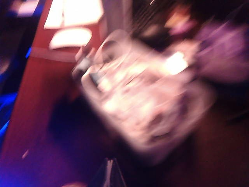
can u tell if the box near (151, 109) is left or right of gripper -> right
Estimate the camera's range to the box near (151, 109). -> 254 mm
